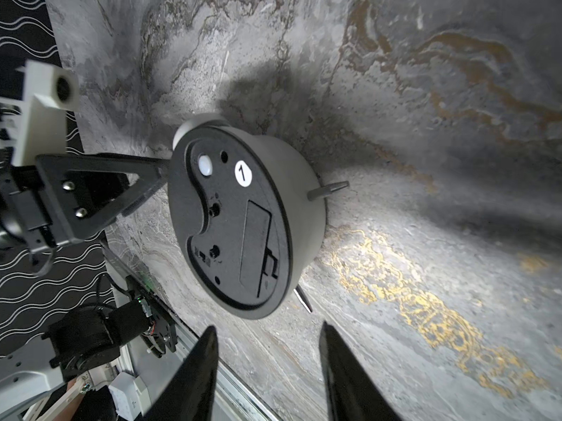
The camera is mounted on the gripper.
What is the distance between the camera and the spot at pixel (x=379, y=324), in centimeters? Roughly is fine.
16
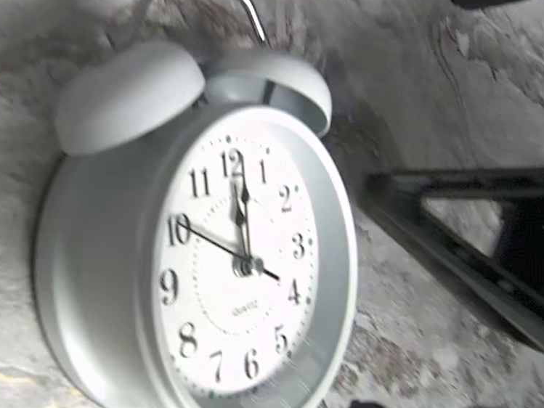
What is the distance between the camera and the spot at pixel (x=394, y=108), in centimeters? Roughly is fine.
35
